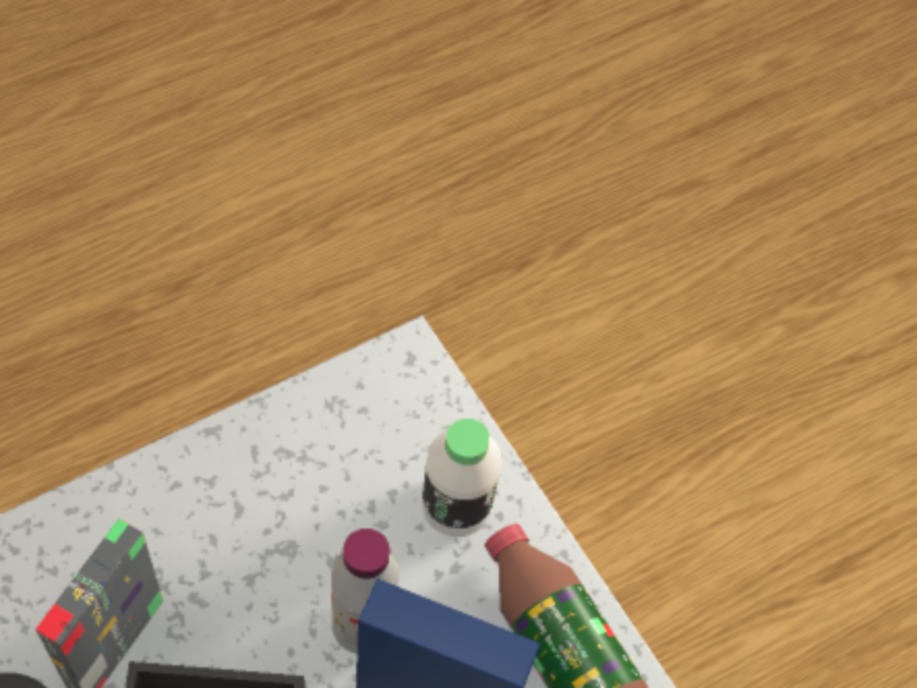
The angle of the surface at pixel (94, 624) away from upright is 0°.
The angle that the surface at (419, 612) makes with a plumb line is 90°.
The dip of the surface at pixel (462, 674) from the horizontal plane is 89°.
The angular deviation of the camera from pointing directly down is 32°.
